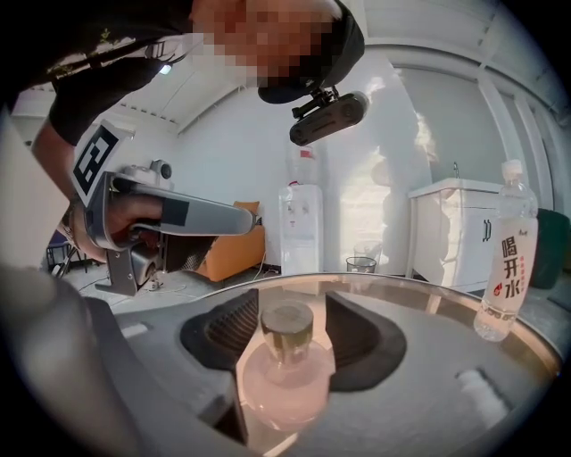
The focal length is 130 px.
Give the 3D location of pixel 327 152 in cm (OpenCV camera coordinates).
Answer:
(39.8, -72.7, 121.0)

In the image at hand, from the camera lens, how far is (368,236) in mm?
1121

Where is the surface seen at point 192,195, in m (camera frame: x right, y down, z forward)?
(-1.849, -0.581, 2.238)

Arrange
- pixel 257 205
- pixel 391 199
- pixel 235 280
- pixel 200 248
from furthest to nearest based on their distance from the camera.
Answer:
pixel 257 205 > pixel 235 280 > pixel 391 199 > pixel 200 248

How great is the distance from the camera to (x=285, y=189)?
3.499 ft

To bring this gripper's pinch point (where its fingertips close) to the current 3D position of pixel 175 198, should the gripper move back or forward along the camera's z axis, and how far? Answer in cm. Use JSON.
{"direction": "back", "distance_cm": 2.1}

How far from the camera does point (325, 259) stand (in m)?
1.308

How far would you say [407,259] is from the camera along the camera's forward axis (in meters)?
0.972

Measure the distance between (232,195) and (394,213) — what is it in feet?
6.259

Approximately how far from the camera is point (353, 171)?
113.2cm

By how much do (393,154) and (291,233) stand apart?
1.185 m

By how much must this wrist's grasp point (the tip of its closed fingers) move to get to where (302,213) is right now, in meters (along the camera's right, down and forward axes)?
(0.123, -0.141, 0.921)

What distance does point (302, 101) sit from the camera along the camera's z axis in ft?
4.113

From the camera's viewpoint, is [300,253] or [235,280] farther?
[235,280]

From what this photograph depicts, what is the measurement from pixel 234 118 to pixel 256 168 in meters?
1.086

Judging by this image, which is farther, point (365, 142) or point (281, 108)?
point (281, 108)

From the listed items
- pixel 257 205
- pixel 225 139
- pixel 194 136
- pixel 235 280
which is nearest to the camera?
pixel 235 280

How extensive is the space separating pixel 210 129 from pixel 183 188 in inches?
52.75

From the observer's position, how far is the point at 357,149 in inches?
43.09

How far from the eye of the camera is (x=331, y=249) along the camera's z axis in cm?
127.5

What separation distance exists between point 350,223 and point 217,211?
125.6 centimetres

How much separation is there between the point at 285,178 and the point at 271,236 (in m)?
0.684

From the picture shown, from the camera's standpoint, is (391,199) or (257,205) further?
(257,205)

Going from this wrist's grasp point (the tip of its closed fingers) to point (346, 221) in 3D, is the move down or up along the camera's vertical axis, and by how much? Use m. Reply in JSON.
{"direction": "up", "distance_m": 0.084}

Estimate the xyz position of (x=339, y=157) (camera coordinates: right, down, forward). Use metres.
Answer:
(0.499, -0.654, 1.170)

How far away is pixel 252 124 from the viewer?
1.561 m

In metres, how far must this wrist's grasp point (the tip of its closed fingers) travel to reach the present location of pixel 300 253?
0.982
